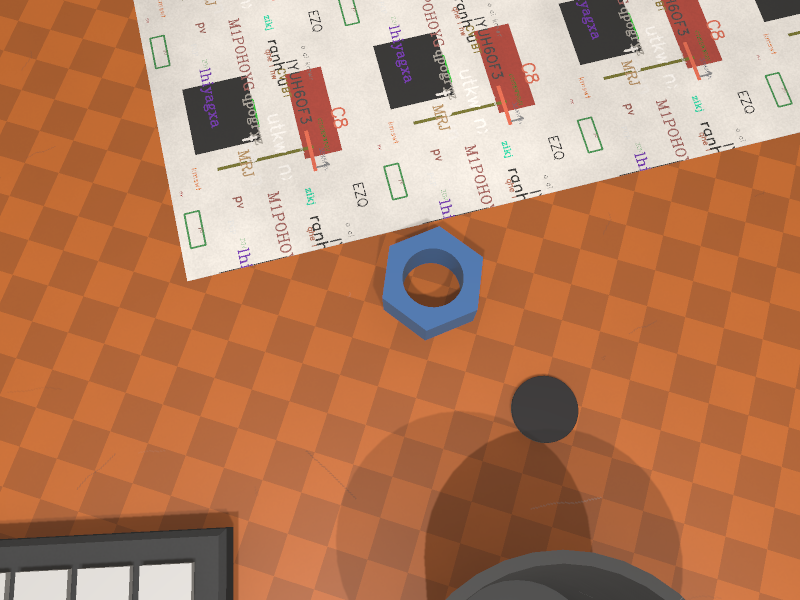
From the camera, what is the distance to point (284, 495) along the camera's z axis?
249 millimetres

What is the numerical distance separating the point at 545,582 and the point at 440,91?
0.179 m

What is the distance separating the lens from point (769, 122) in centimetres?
28.2

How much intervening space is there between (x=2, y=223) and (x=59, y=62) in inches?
2.68

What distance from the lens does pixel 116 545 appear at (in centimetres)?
23.2

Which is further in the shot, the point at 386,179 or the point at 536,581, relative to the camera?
the point at 386,179

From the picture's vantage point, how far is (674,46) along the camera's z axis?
0.290m

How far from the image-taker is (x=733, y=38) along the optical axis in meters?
0.291

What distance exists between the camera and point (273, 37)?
292mm

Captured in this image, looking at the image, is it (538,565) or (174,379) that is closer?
(538,565)

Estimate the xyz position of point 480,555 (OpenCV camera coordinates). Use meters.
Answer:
(0.027, 0.084, 0.244)

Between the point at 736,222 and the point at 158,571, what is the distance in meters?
0.231

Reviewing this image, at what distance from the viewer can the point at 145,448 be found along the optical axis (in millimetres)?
253

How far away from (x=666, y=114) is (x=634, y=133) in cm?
1.5

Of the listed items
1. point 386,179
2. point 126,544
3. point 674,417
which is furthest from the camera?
point 386,179

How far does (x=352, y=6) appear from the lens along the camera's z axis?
0.295 metres

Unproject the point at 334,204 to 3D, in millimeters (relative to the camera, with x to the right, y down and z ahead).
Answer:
(-24, -35, 274)

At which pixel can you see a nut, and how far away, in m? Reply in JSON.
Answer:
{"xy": [441, 254], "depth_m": 0.257}
